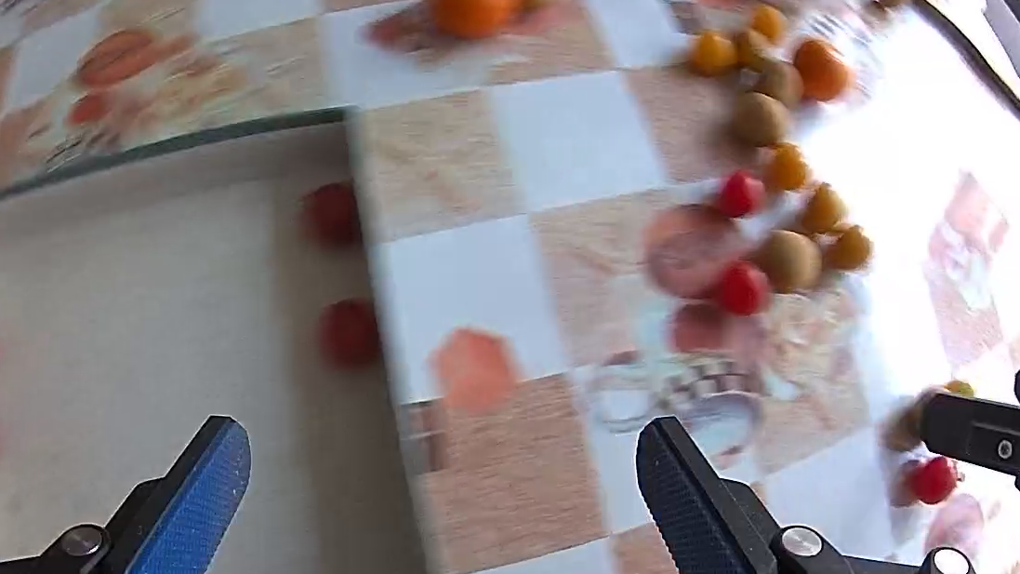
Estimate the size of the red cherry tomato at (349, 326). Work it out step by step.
Physical size ≈ 2.3 cm
Edges: (349, 300), (349, 367)
Apparent size = 367 − 300 = 67 px
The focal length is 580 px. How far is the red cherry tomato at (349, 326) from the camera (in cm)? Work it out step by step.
Distance from the camera = focal length × physical size / apparent size = 580 × 2.3 / 67 = 19.9 cm
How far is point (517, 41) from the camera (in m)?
0.258
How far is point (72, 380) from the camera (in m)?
0.199
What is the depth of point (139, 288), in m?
0.213
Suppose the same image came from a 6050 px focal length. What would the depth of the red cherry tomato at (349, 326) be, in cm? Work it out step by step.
Distance from the camera = focal length × physical size / apparent size = 6050 × 2.3 / 67 = 207.7 cm
